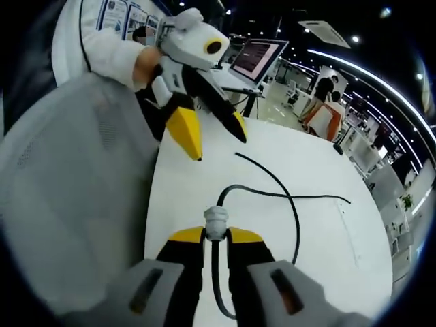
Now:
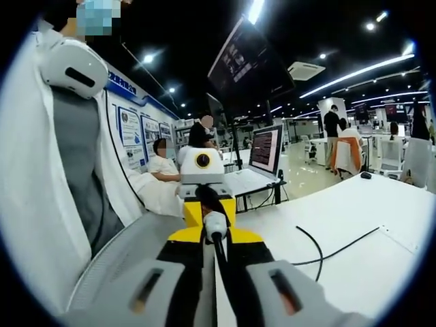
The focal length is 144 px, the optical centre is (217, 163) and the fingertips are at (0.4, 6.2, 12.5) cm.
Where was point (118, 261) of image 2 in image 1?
[33, 132]
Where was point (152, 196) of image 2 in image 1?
[103, 54]
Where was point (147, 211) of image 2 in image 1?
[89, 71]
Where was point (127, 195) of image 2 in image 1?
[73, 49]
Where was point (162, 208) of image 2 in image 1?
[110, 70]
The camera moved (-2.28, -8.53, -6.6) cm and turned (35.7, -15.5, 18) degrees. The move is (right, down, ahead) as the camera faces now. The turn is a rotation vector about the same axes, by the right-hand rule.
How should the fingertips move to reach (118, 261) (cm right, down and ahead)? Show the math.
Same point in image 1: (33, 132)
Lens distortion: too large to triangulate
Depth by eye: about 14.7 cm
Right of the camera: about -15.9 cm
Down from the camera: about 15.6 cm
Offset = (right, down, depth) - fingertips = (-15.9, 15.6, 14.7) - (0.4, 6.2, 12.5) = (-16.3, 9.4, 2.2) cm
Between the fingers? no
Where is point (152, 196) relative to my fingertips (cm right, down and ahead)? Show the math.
Same point in image 1: (103, 54)
Lens distortion: too large to triangulate
Depth by eye: about 29.7 cm
Right of the camera: about -14.7 cm
Down from the camera: about 7.4 cm
Offset = (right, down, depth) - fingertips = (-14.7, 7.4, 29.7) - (0.4, 6.2, 12.5) = (-15.1, 1.2, 17.2) cm
Between the fingers? no
